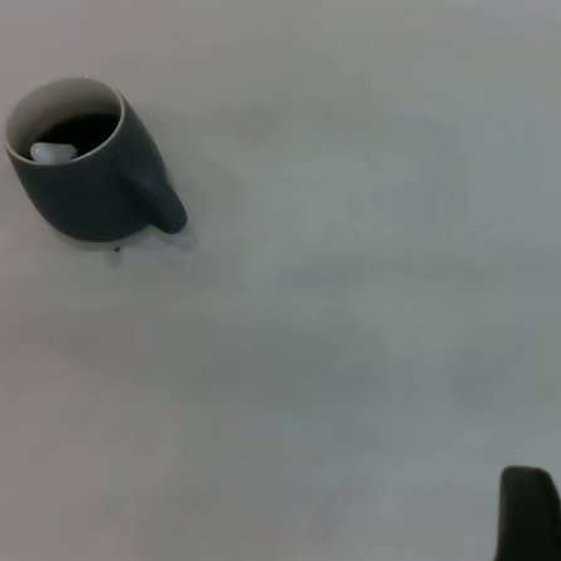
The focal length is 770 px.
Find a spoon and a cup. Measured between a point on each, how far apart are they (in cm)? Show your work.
Spoon: at (51, 154), depth ≈ 51.2 cm
Cup: at (94, 190), depth ≈ 51.1 cm
Gap across the image ≈ 3.7 cm
Depth gap = 51.2 - 51.1 = 0.1 cm
Total distance = sqrt(gap across the image^2 + depth gap^2) = sqrt(3.7^2 + 0.1^2) = 3.7 cm
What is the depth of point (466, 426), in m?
0.486
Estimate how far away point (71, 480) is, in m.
0.468
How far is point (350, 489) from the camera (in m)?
0.466
